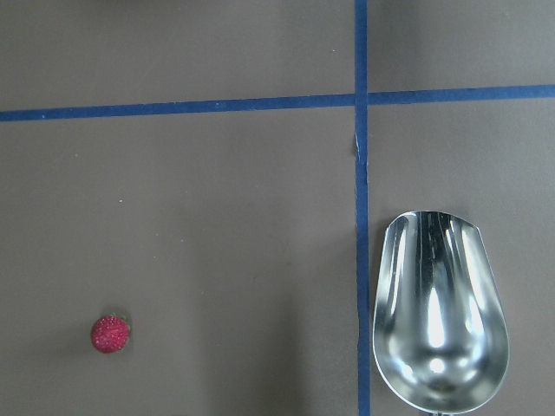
Checking: how far is the metal scoop at (438,312) from my camera right now in centimetres? Just the number.
Answer: 31.5
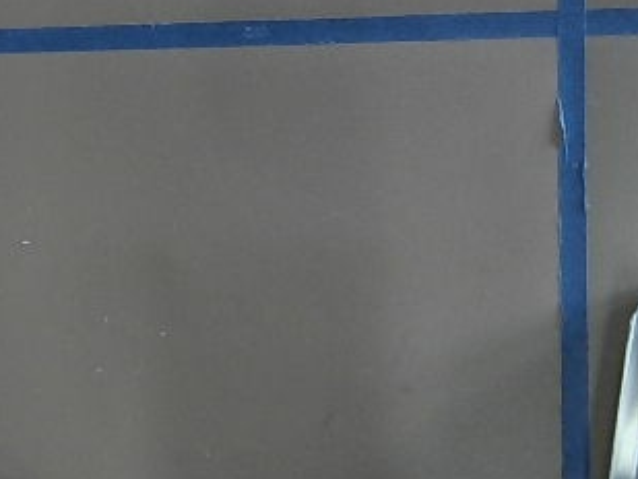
Checking: how far is the spot at pixel (426,273) from my camera right now in centimetres? Just the number.
Answer: 36.4
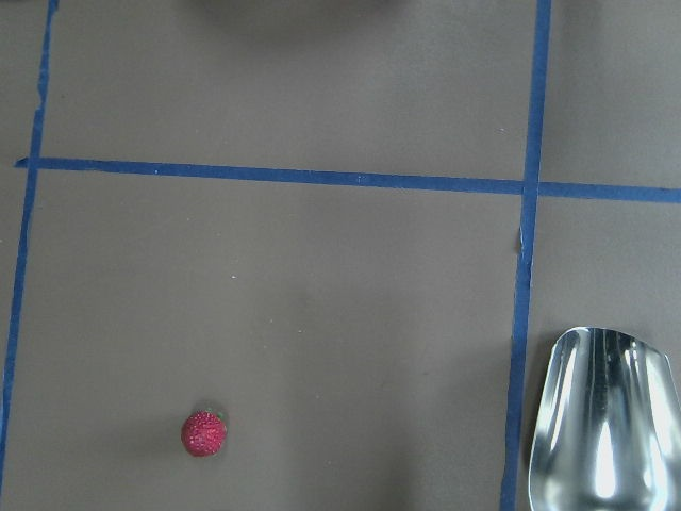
Checking: how far is the metal scoop at (601,416) from my camera right now in centimetres? Just the number.
Answer: 32.0
